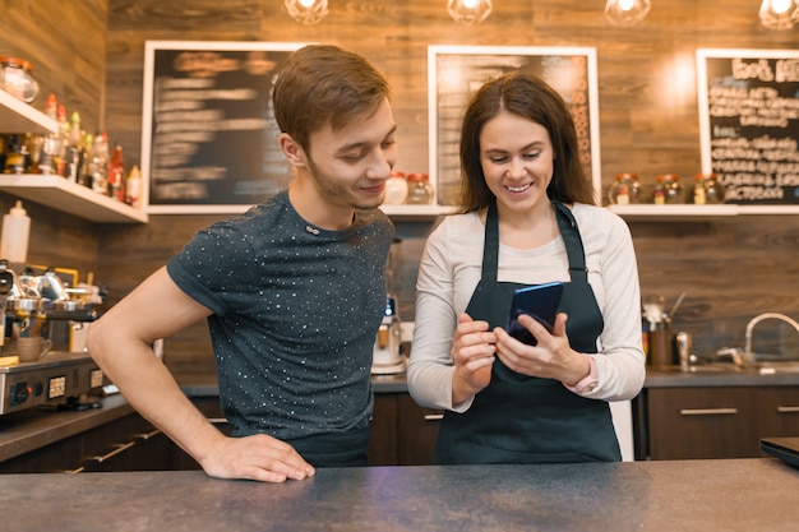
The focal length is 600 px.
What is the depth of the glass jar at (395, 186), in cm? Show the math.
Edge pixels: (399, 171), (394, 205)
Actual span ≈ 15.5 cm
Span in the image = √((399 − 394)² + (205 − 171)²) = 34 px
Depth = focal length × actual span ÷ span in the image = 600 × 15.5 ÷ 34 = 273.5 cm
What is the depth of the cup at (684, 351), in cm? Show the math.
Edge pixels: (683, 331), (685, 371)
Actual span ≈ 18.5 cm
Span in the image = √((685 − 683)² + (371 − 331)²) = 40 px
Depth = focal length × actual span ÷ span in the image = 600 × 18.5 ÷ 40 = 277.5 cm
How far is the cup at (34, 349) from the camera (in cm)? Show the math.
Edge pixels: (16, 348), (51, 348)
Actual span ≈ 9.4 cm
Span in the image = 51 − 16 = 35 px
Depth = focal length × actual span ÷ span in the image = 600 × 9.4 ÷ 35 = 161.1 cm
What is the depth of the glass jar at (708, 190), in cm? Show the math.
Edge pixels: (709, 173), (709, 204)
Actual span ≈ 14.7 cm
Span in the image = 204 − 173 = 31 px
Depth = focal length × actual span ÷ span in the image = 600 × 14.7 ÷ 31 = 284.5 cm
